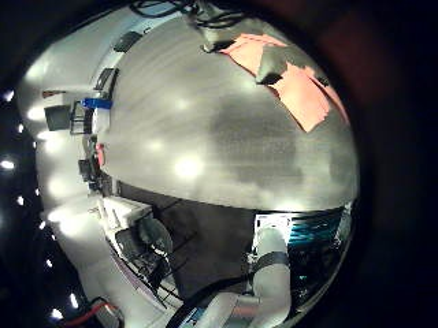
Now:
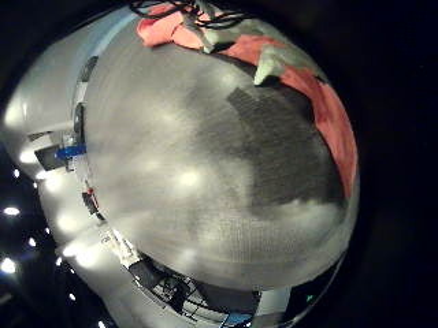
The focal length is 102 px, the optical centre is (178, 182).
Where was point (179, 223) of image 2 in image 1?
[212, 136]
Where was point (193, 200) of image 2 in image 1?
[225, 120]
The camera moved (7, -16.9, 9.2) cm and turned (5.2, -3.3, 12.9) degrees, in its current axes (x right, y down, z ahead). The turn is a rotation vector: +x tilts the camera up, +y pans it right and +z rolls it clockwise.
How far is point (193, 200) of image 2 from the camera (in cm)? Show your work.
Match in image 1: (225, 120)
Lens distortion: too large to triangulate
Depth ≈ 11.8 cm
